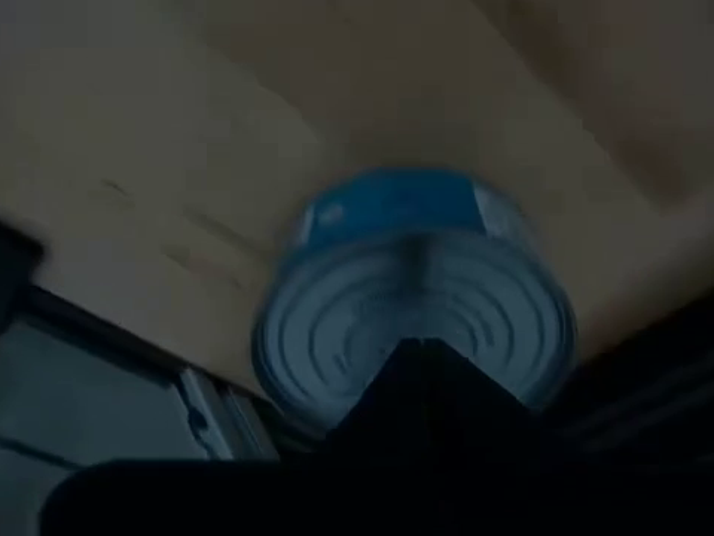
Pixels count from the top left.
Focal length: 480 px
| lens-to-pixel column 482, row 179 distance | 123 mm |
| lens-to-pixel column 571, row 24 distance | 100 mm |
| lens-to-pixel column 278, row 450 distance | 187 mm |
